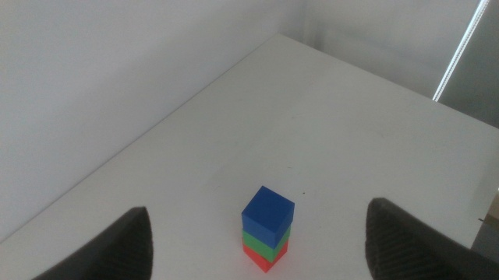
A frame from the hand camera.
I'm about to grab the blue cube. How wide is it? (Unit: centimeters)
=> 6.1 cm
